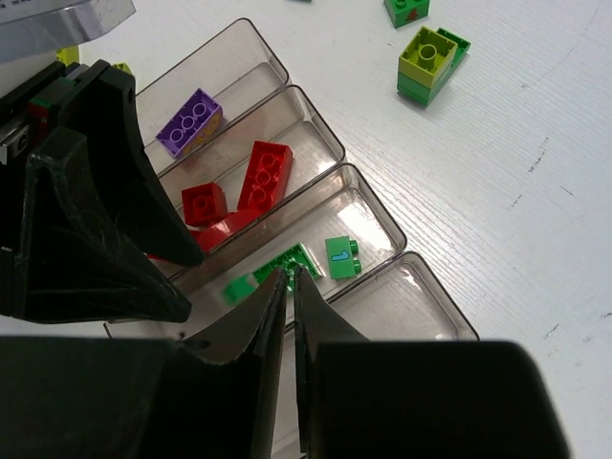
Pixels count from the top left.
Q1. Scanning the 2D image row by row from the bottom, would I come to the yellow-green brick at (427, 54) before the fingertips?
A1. No.

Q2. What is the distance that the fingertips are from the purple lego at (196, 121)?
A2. That's about 255 mm.

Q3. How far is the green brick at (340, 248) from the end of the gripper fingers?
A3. 146 mm.

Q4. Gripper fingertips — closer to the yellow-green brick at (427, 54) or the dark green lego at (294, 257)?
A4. That would be the dark green lego.

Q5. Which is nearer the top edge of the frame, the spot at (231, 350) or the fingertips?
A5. The fingertips are closer to the top edge than the spot at (231, 350).

